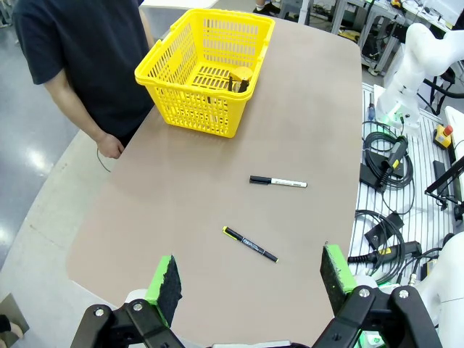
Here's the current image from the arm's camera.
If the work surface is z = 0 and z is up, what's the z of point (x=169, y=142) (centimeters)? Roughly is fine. 0
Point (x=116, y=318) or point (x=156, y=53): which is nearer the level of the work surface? point (x=156, y=53)
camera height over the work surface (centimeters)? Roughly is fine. 54
